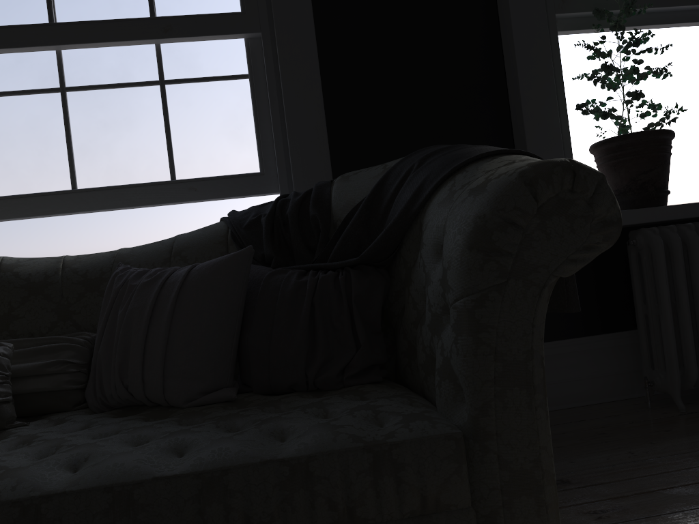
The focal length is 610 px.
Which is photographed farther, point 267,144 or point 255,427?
point 267,144

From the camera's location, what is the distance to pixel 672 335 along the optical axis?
265 cm

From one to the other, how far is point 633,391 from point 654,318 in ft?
1.46

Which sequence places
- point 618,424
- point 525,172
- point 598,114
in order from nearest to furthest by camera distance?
point 525,172 < point 618,424 < point 598,114

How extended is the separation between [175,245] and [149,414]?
2.42ft

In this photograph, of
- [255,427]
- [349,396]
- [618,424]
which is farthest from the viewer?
[618,424]

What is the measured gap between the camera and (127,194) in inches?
106

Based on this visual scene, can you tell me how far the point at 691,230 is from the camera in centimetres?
270

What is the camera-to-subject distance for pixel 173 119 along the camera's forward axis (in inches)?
108

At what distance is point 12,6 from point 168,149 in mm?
878

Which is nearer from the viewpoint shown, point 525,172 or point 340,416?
point 525,172

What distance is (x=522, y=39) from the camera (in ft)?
9.37

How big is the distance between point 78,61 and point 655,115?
8.71 ft

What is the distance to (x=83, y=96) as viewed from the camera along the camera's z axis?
2694 mm

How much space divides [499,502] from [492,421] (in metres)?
0.16

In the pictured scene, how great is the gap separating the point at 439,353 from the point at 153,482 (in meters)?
0.66

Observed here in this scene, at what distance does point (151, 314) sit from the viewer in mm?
1734

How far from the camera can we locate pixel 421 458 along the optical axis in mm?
1186

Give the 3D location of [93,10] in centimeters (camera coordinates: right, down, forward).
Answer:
(-112, -116, 266)

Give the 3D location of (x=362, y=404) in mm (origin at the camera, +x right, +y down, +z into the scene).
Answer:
(30, 304, 1414)

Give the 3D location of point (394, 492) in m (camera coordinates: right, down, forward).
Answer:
(0.09, 0.43, 1.18)

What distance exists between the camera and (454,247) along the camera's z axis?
1.30 m

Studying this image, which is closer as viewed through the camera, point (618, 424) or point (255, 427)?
point (255, 427)
